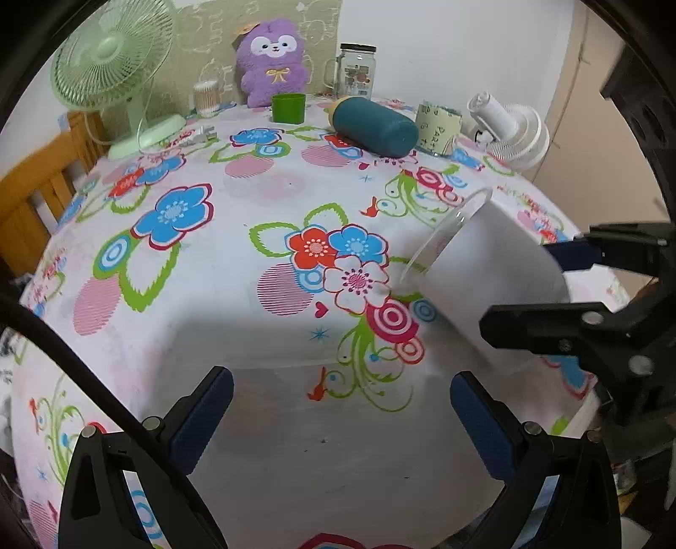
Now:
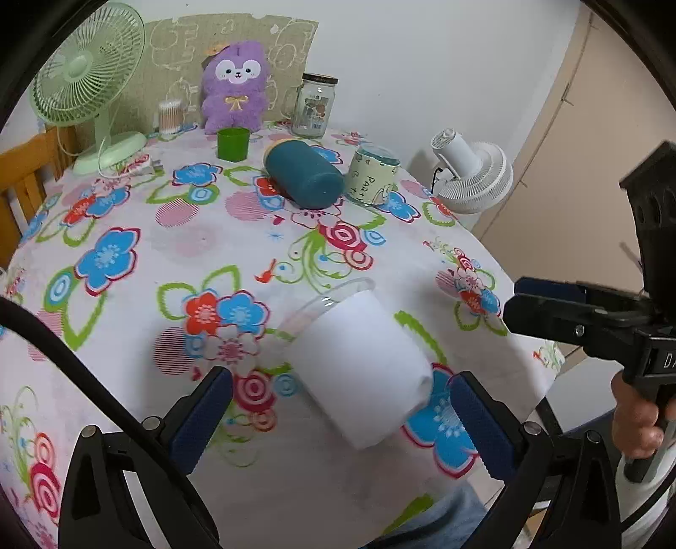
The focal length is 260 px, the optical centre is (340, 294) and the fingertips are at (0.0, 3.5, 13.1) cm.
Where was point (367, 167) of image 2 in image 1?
[436, 118]
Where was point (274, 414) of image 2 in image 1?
[420, 343]
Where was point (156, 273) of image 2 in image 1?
[243, 217]
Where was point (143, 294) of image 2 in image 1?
[231, 238]
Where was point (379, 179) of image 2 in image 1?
[448, 129]
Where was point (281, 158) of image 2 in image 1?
[350, 112]
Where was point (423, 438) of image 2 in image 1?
[551, 359]
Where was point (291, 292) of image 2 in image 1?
[402, 224]
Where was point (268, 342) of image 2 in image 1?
[394, 270]
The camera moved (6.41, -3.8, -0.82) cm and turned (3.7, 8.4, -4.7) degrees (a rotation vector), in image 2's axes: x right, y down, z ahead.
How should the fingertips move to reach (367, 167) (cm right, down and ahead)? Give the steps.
Match in image 1: (436, 118)
Lens distortion: too large to triangulate
Estimated depth ≈ 29.1 cm
Right of the camera ≈ 3.3 cm
Down from the camera ≈ -15.5 cm
From the fingertips = (right, down, depth) - fingertips = (3.3, -15.5, 29.1) - (0.0, 3.5, 13.1) = (3.3, -19.0, 16.0) cm
Between the fingers? no
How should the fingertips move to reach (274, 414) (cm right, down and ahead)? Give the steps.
Match in image 1: (420, 343)
Lens distortion: too large to triangulate
Estimated depth ≈ 15.0 cm
Right of the camera ≈ -4.2 cm
Down from the camera ≈ 7.7 cm
From the fingertips = (right, down, depth) - fingertips = (-4.2, 7.7, 15.0) - (0.0, 3.5, 13.1) = (-4.2, 4.2, 1.9) cm
Between the fingers? no
